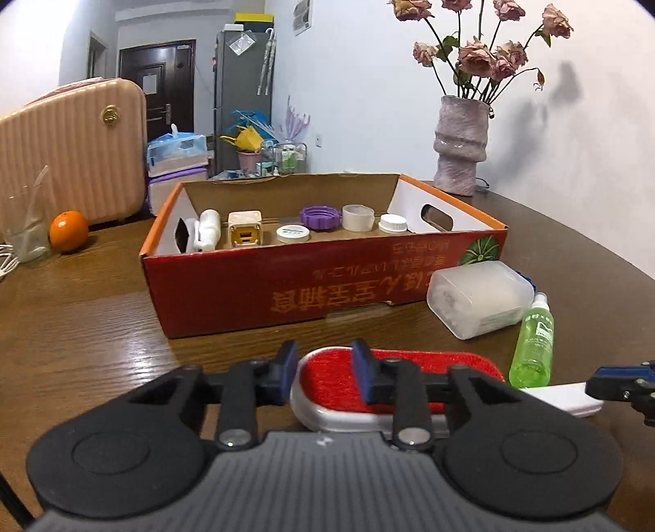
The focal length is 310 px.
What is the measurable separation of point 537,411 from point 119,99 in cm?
53.2

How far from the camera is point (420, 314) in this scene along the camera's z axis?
262 millimetres

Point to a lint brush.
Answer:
(467, 366)

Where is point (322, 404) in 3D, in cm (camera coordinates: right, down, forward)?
(-0.2, 6.2, 13.5)

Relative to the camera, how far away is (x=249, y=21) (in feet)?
7.24

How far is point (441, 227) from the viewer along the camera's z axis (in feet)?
1.27

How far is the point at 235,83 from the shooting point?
244.1cm

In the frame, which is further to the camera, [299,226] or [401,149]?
[401,149]

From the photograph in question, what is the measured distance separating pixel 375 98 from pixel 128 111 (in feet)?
3.98

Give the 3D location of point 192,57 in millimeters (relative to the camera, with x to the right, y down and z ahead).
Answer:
(-1962, -3131, 3310)

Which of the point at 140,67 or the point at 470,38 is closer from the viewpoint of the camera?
the point at 470,38

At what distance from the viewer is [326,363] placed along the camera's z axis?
0.15 m

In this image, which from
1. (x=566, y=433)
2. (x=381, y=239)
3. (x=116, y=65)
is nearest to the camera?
(x=566, y=433)

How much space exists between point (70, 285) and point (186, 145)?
28.6 cm

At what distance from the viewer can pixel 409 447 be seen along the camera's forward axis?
5.6 centimetres

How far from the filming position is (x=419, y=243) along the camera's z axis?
9.53 inches

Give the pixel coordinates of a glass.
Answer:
(25, 229)

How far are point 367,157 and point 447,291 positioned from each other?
1318mm

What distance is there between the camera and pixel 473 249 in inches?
10.56

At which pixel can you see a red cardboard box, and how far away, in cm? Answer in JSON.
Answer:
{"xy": [287, 295], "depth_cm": 22.4}
